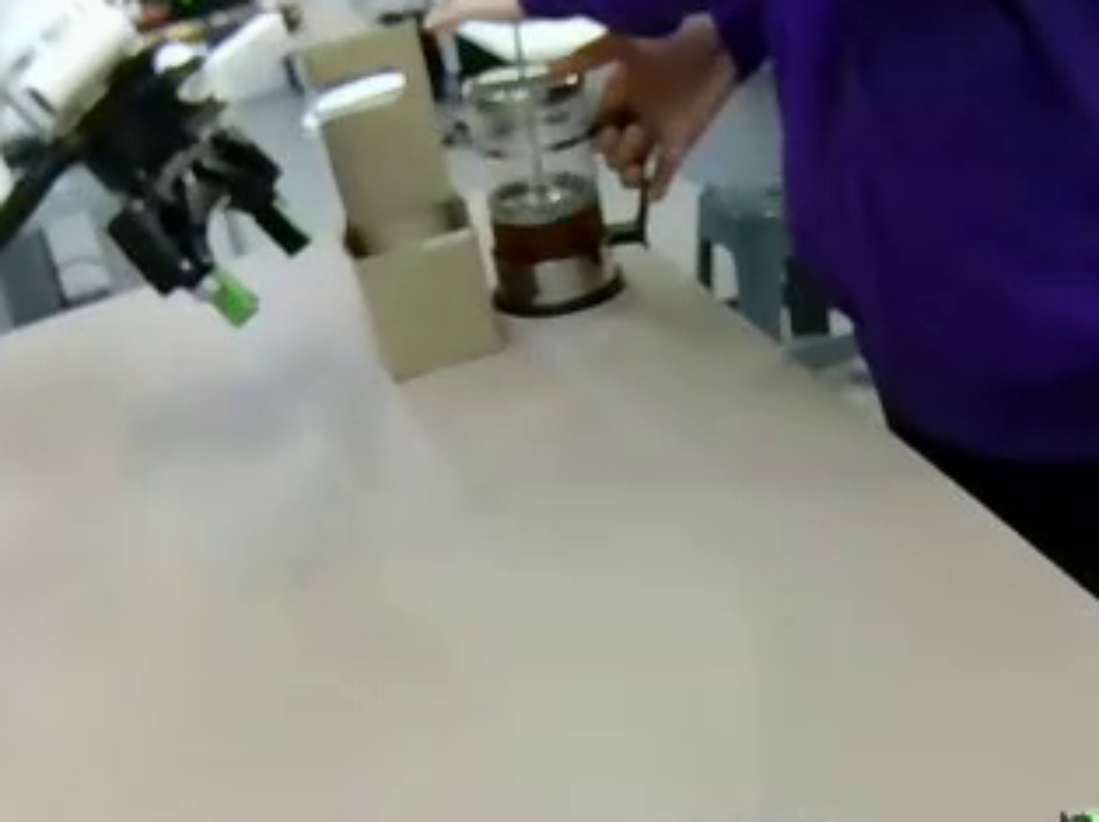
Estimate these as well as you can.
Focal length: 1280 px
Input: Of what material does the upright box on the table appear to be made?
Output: Brown cardboard
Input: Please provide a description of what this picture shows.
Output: A person in a purple top is handling a French press containing a dark liquid on a pale table, beside an open tan box and a black robotic gripper.
Input: What's the minimum gripper opening that fits around the brown carrier seen at (425, 288)? Use centimeters. Just the number.
Output: 8.4
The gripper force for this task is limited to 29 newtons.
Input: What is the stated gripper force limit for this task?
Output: The gripper force limit is 29 newtons.
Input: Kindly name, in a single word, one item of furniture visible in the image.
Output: Table
Input: Distance between the pot seen at (533, 138) and the dark drink seen at (547, 260) please
Use centimeters. Just the number.
Output: 9.2
